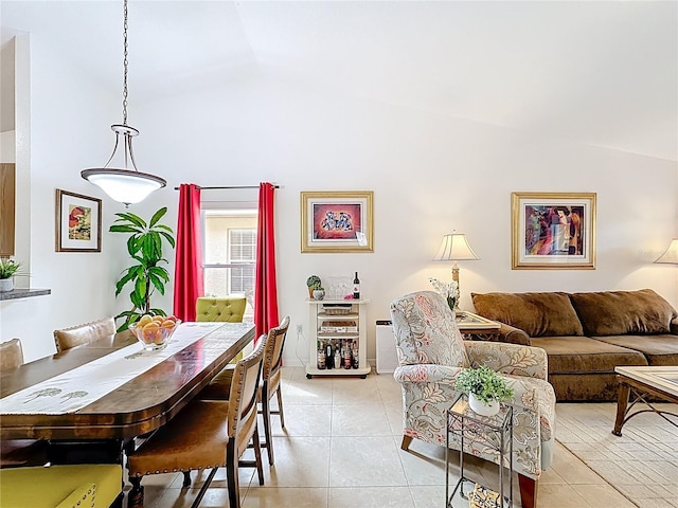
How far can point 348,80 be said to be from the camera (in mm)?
3967

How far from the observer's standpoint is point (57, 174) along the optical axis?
10.9 ft

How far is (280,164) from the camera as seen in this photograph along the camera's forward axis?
439 cm

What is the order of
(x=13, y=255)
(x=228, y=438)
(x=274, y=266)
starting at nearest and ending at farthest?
(x=228, y=438) → (x=13, y=255) → (x=274, y=266)

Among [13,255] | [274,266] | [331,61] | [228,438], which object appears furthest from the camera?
[274,266]

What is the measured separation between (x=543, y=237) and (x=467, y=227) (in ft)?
2.94

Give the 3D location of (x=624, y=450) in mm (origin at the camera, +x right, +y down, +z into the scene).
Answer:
(1882, 1296, 2477)

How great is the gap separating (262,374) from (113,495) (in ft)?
3.31

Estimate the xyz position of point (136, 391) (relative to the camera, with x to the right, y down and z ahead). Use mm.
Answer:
(-855, 578, 1584)

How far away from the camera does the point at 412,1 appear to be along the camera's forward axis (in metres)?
2.60

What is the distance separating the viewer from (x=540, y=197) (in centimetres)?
438

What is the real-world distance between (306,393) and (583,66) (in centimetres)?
364

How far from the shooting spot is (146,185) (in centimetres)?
234

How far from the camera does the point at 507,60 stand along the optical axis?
120 inches

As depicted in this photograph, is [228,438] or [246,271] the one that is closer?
[228,438]

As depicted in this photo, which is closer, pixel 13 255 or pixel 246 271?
pixel 13 255

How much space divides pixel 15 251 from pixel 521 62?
4376 millimetres

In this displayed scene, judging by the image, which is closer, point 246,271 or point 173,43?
point 173,43

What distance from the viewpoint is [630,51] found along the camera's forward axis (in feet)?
8.93

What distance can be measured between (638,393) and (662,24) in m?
2.47

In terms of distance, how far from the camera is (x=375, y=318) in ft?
14.5

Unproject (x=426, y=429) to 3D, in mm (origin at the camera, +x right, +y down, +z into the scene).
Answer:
(534, 1072, 2297)

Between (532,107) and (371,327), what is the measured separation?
2.89 m
